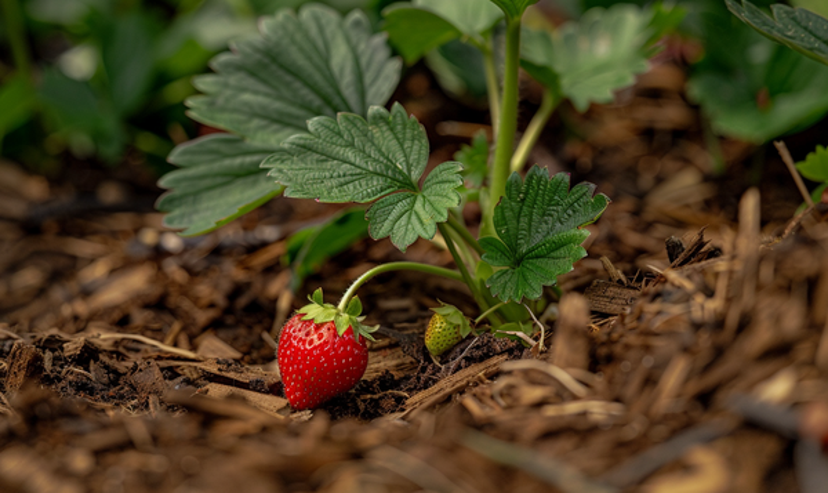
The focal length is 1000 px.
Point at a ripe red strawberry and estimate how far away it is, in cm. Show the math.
Pixel: (322, 352)
Edge pixels: (296, 408), (353, 297)
Apparent size = √((353 - 296)² + (408 - 297)²) = 125 px
True size ≈ 3.9 cm
Distance from the camera = focal length × true size / apparent size = 1000 × 3.9 / 125 = 31.2 cm
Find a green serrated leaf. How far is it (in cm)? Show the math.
Pixel: (370, 171)
Edge pixels: (284, 142), (458, 200)
Apparent size = √((458 - 284)² + (200 - 142)²) = 183 px
True size ≈ 5.9 cm
Distance from the camera = focal length × true size / apparent size = 1000 × 5.9 / 183 = 32.2 cm
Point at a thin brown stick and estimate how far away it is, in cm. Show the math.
Pixel: (153, 343)
Edge pixels: (98, 334), (203, 358)
Apparent size = √((203 - 98)² + (358 - 334)²) = 108 px
True size ≈ 3.8 cm
Distance from the camera = focal length × true size / apparent size = 1000 × 3.8 / 108 = 35.2 cm
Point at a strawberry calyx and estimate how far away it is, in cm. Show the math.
Pixel: (338, 315)
Edge pixels: (308, 304), (376, 330)
Apparent size = √((376 - 308)² + (330 - 304)²) = 73 px
True size ≈ 2.3 cm
Distance from the camera = focal length × true size / apparent size = 1000 × 2.3 / 73 = 31.5 cm
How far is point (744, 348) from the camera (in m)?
0.247
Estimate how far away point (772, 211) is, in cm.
43.9
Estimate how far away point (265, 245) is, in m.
0.460
